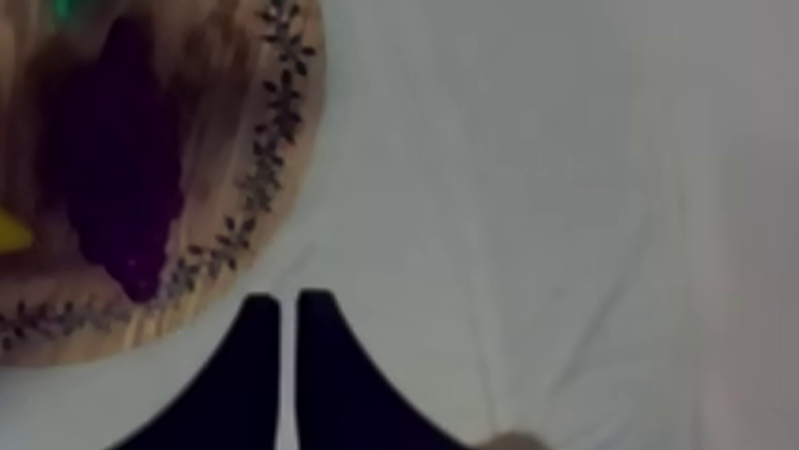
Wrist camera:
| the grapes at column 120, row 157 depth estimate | 31 cm. |
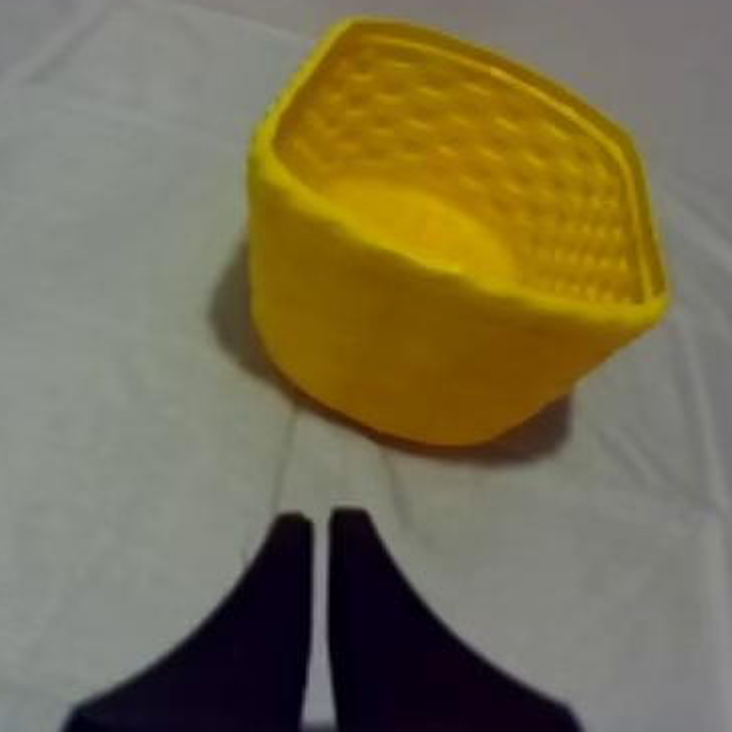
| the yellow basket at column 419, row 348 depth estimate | 29 cm. |
